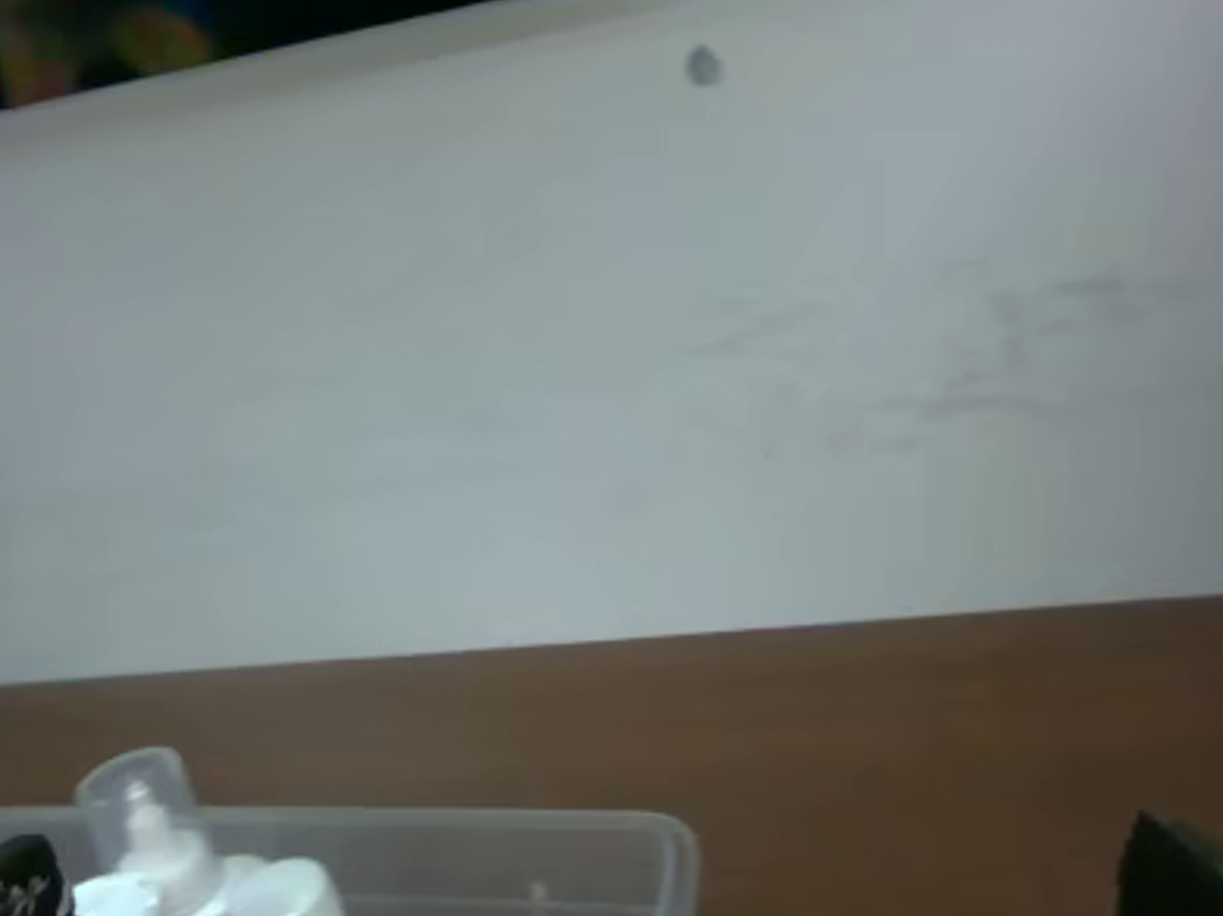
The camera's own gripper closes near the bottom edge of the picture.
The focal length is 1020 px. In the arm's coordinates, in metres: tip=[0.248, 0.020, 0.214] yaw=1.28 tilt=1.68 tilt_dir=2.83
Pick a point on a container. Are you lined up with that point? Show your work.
Container: pixel (517, 908)
Going straight down, the gripper lands: below the picture
Offset right in the picture ~ -0.039 m
Offset up in the picture ~ 0.198 m
Picture right, in the arm's axes = (cos(yaw), sin(yaw)) = (cos(1.28), sin(1.28)) = (0.287, 0.958)
Picture up, in the arm's axes = (-sin(yaw), cos(yaw)) = (-0.958, 0.287)
Move = offset right * picture right + offset up * picture up = -0.039 * (0.287, 0.958) + 0.198 * (-0.958, 0.287) = (-0.201, 0.019) m
Target = tip + move = (0.248, 0.020) + (-0.201, 0.019) = (0.047, 0.039) m
Distance to move = sqrt((-0.201)**2 + 0.019**2) = 0.202 m
Lined up (within 0.02 m)? 0.202 >= 0.02, so no
